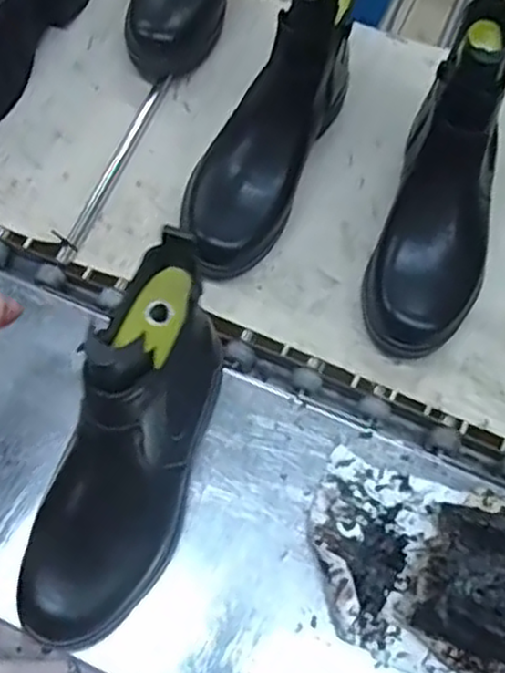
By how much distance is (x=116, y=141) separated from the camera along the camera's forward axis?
66.8cm

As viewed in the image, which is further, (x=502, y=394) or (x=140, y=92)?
(x=140, y=92)

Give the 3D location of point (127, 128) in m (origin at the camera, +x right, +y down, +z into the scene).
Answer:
(-0.117, -0.192, 0.675)

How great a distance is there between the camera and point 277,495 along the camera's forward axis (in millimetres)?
520

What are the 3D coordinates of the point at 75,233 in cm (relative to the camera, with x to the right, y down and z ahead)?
(-15.6, -8.9, 63.2)

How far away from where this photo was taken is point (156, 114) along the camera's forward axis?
684 mm

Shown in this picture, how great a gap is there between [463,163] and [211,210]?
196 millimetres

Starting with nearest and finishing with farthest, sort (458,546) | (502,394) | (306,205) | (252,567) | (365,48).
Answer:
(458,546) → (252,567) → (502,394) → (306,205) → (365,48)

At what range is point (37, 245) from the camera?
2.036ft

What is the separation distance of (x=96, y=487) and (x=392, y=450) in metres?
0.22

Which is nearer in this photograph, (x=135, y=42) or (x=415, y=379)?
(x=415, y=379)

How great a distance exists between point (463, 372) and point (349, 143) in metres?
0.23

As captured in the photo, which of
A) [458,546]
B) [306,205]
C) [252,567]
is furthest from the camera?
[306,205]

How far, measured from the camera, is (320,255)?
2.078 ft

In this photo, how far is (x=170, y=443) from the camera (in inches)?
18.17

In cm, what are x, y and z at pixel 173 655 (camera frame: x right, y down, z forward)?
(-5.7, 23.1, 51.4)

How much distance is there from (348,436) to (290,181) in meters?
0.21

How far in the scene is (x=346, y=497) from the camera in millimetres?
520

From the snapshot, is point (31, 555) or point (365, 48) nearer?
point (31, 555)

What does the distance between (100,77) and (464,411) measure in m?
0.45

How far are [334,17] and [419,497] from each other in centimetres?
34.8

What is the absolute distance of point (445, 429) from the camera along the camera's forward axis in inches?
22.75

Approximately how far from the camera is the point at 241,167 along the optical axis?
2.011 ft
